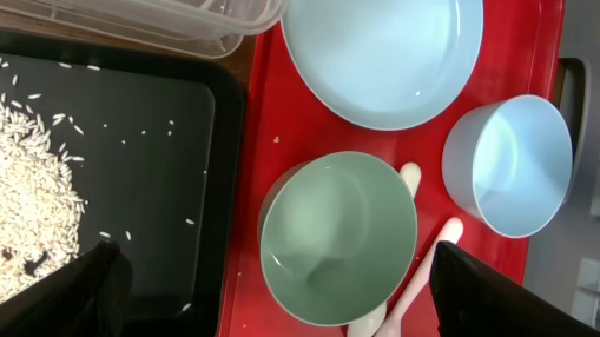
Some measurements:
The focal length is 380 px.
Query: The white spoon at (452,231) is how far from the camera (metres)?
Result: From the viewpoint of this photo, the white spoon at (452,231) is 0.340 metres away.
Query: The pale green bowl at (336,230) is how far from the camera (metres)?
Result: From the viewpoint of this photo, the pale green bowl at (336,230) is 0.305 metres away.
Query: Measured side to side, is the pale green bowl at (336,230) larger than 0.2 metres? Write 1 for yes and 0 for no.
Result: 0
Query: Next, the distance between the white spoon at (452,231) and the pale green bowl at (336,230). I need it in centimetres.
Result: Between the white spoon at (452,231) and the pale green bowl at (336,230), the distance is 11.5 centimetres.
